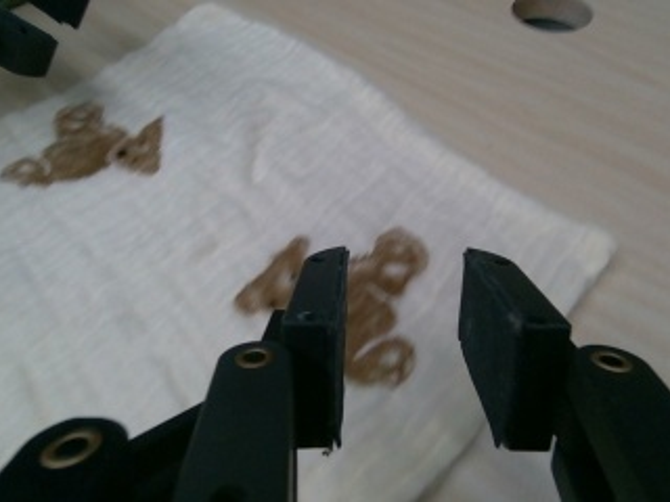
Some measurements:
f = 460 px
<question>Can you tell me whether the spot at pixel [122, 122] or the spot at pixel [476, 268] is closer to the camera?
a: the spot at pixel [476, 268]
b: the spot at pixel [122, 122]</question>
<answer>a</answer>
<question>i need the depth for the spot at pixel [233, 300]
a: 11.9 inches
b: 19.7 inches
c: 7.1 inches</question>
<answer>c</answer>
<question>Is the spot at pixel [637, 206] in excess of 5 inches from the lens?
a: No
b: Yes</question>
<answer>b</answer>
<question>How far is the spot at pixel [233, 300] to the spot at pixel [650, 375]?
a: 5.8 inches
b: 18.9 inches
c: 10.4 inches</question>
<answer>a</answer>
